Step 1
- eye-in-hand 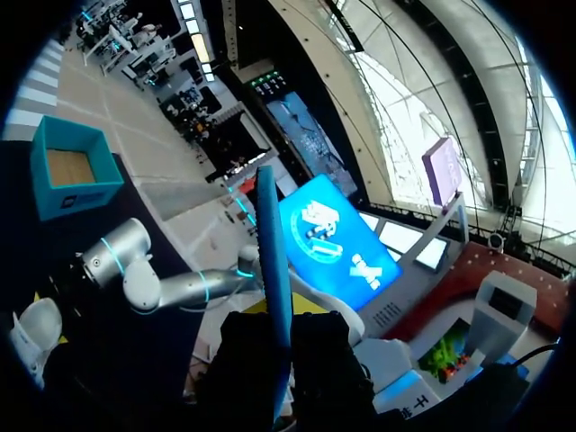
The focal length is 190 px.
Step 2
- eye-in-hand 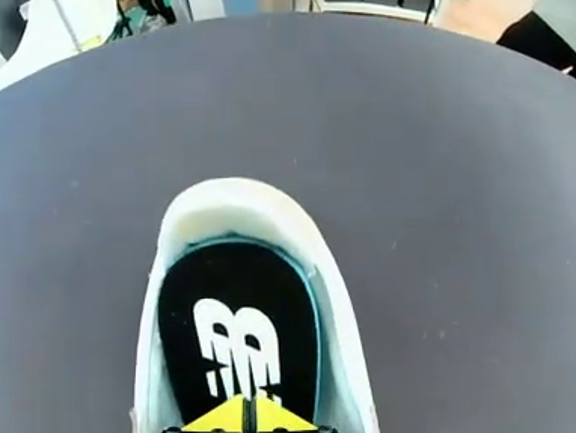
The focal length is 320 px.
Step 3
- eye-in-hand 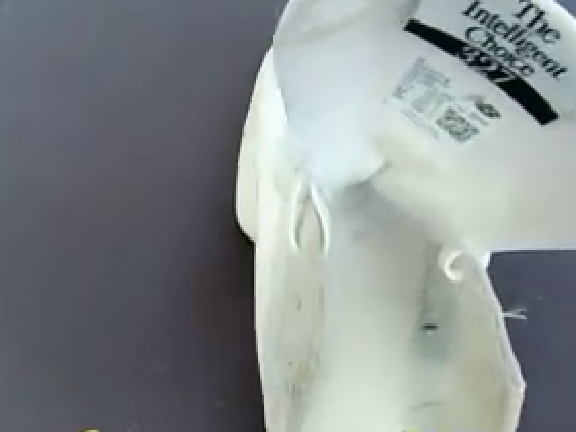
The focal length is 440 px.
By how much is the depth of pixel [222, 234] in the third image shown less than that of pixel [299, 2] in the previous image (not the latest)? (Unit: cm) 42
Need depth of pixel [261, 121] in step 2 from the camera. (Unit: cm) 26
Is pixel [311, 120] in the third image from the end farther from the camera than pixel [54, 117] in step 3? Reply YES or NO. YES.
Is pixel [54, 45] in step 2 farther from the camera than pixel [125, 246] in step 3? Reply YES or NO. YES.
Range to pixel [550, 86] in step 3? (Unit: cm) 7
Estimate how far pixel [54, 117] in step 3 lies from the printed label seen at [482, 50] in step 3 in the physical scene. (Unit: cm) 24
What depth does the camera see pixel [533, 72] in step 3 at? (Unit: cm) 7
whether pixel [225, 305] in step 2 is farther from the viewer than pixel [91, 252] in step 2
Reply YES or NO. NO.
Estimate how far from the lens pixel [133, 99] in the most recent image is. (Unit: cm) 24
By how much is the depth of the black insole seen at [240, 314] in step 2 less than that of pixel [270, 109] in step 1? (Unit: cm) 649
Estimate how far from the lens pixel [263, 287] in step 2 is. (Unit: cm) 10
